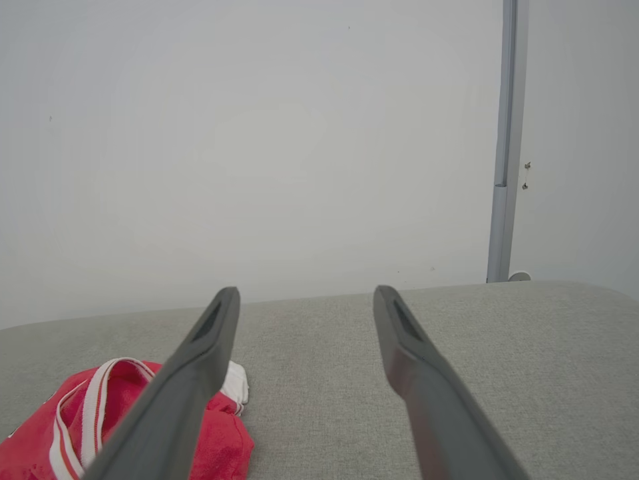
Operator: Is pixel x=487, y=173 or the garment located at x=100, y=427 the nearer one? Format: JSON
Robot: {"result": "garment located at x=100, y=427"}
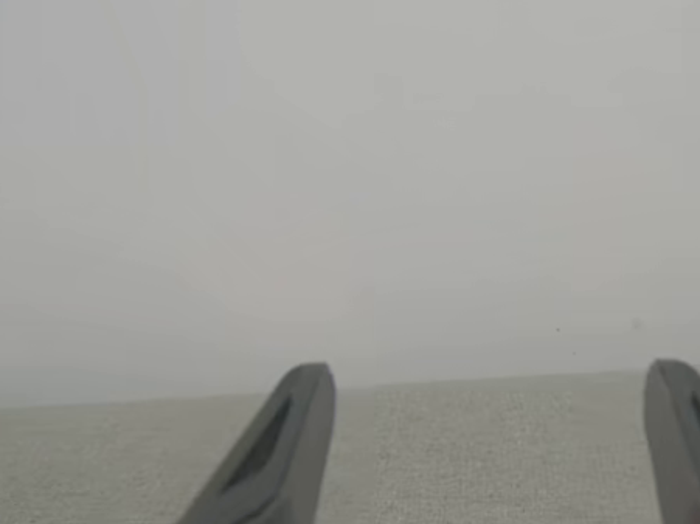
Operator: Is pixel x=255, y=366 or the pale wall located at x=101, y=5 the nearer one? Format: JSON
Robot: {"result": "pale wall located at x=101, y=5"}
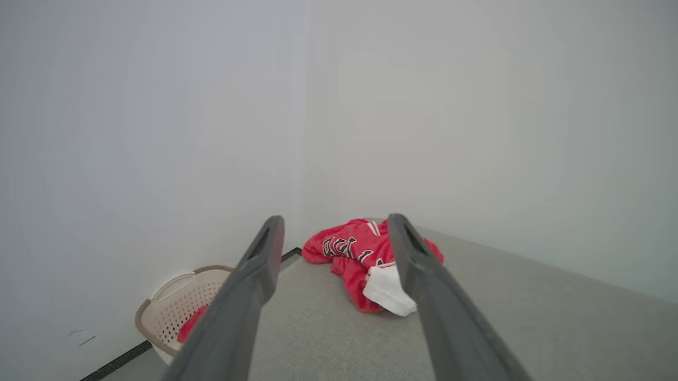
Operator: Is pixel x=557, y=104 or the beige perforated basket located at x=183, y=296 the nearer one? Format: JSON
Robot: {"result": "pixel x=557, y=104"}
